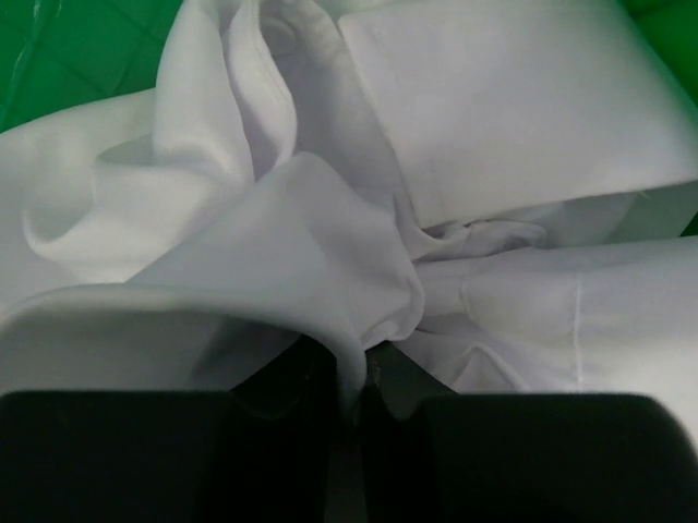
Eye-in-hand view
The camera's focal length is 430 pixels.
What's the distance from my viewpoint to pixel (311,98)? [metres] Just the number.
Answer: 0.131
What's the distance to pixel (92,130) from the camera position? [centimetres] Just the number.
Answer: 14.5
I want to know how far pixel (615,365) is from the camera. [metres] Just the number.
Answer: 0.117
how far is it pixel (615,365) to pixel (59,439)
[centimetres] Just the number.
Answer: 12.9
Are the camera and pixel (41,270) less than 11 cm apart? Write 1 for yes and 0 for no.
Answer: 0
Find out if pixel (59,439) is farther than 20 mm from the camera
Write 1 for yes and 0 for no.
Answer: 1
